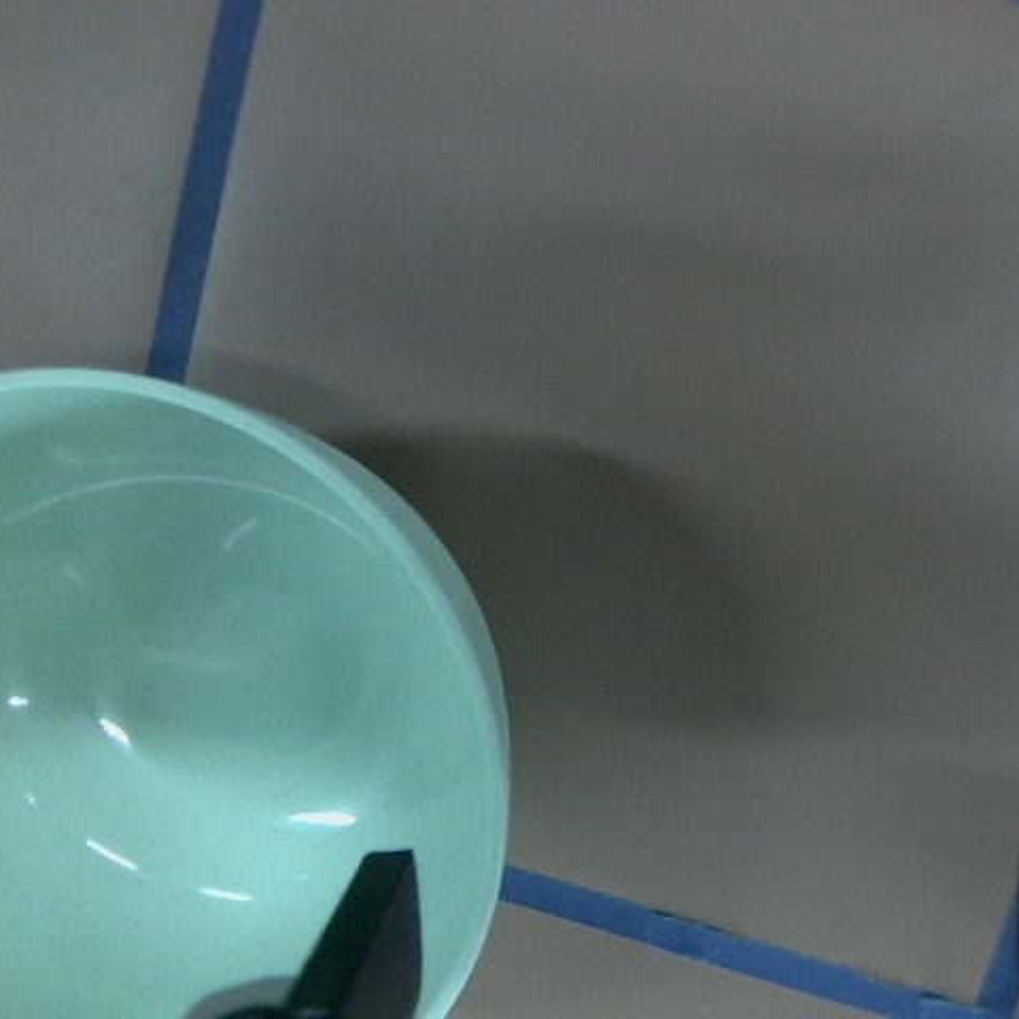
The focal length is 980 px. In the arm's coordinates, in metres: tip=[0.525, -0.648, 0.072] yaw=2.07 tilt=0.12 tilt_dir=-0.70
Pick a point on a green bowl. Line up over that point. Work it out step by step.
Green bowl: at (187, 699)
Where the gripper would land: (722, 725)
Gap right in the picture ≈ -0.124 m
Gap up in the picture ≈ 0.005 m
Picture right, in the arm's axes = (cos(yaw), sin(yaw)) = (cos(2.07), sin(2.07)) = (-0.479, 0.878)
Picture up, in the arm's axes = (-sin(yaw), cos(yaw)) = (-0.878, -0.479)
Move = gap right * picture right + gap up * picture up = -0.124 * (-0.479, 0.878) + 0.005 * (-0.878, -0.479) = (0.055, -0.111) m
Goal = tip + move = (0.525, -0.648) + (0.055, -0.111) = (0.580, -0.759) m
Distance to move = sqrt(0.055^2 + (-0.111)^2) = 0.124 m
Lined up before moving (within 0.02 m)? 0.124 >= 0.02, so no
